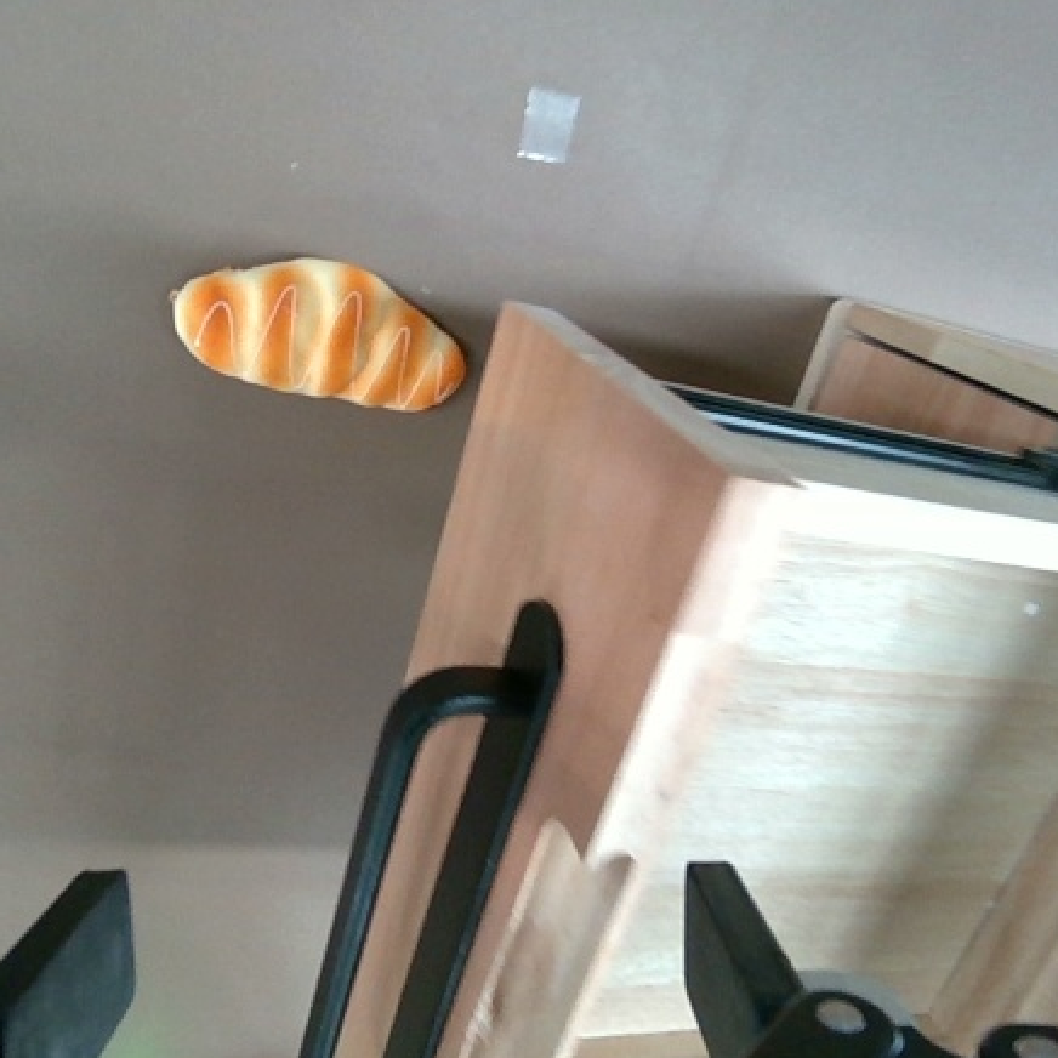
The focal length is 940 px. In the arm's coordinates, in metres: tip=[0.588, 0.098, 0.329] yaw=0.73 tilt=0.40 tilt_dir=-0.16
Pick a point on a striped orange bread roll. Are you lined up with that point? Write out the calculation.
Striped orange bread roll: pixel (306, 326)
Spot straight below the gripper: (271, 366)
Gap right in the picture ~ 0.017 m
Gap up in the picture ~ 0.017 m
Picture right, in the arm's axes = (cos(yaw), sin(yaw)) = (cos(0.73), sin(0.73)) = (0.745, 0.667)
Picture up, in the arm's axes = (-sin(yaw), cos(yaw)) = (-0.667, 0.745)
Move = gap right * picture right + gap up * picture up = 0.017 * (0.745, 0.667) + 0.017 * (-0.667, 0.745) = (0.001, 0.024) m
Goal = tip + move = (0.588, 0.098) + (0.001, 0.024) = (0.589, 0.122) m
Length of the move = sqrt(0.001**2 + 0.024**2) = 0.024 m
Lined up (within 0.02 m)? 0.024 >= 0.02, so no
